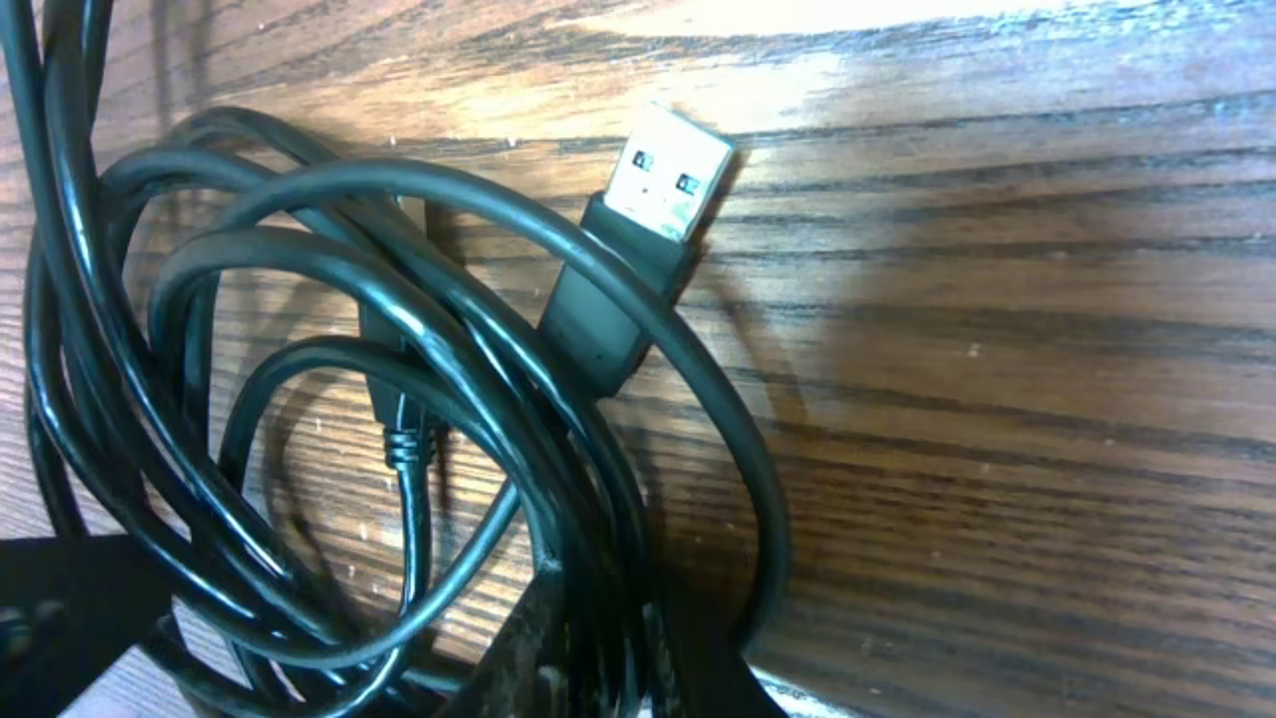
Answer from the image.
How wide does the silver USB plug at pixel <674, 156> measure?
~0.013 m

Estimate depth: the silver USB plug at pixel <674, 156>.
~0.080 m

